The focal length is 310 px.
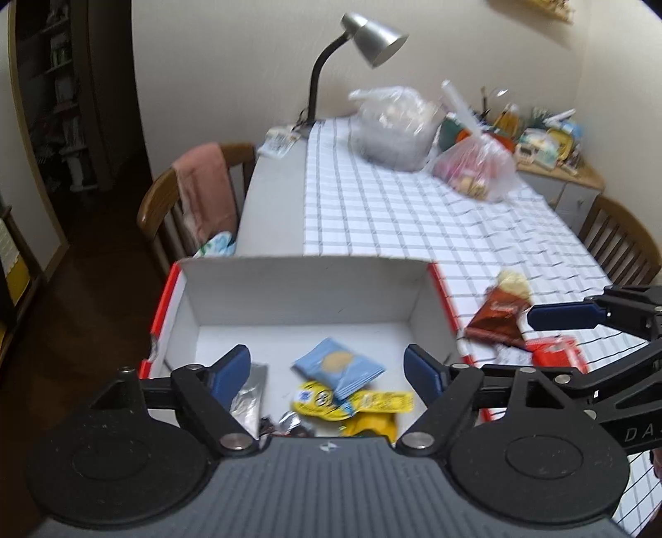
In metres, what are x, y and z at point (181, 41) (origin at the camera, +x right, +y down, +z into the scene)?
(-0.484, -0.776, 0.718)

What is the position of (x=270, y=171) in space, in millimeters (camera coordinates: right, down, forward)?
(-133, -244, 689)

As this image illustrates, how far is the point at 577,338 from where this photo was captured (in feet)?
1.243

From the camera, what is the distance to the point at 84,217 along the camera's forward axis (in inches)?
70.46

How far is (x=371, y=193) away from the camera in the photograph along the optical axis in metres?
0.639

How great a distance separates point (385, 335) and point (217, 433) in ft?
1.092

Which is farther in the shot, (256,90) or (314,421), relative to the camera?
(256,90)

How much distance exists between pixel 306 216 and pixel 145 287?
1172mm

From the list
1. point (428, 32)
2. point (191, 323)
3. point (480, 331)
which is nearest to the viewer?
point (191, 323)

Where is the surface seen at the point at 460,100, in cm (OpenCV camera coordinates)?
(28.0, -36.8, 53.4)

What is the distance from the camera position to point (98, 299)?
1.252 m

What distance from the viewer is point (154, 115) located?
2.900 ft

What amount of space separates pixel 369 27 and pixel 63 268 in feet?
6.513

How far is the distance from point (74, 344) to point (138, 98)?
42.90 inches

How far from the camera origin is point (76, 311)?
117.7 centimetres

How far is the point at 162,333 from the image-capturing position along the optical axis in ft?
0.798

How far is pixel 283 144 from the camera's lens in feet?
2.639

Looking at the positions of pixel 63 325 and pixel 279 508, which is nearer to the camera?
pixel 279 508

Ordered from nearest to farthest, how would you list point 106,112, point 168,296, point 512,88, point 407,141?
point 168,296
point 407,141
point 512,88
point 106,112

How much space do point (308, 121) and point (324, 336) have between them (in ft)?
2.409

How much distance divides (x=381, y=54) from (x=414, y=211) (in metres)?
0.428

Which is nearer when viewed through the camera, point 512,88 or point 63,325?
point 512,88

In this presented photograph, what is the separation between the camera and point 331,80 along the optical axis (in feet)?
2.952
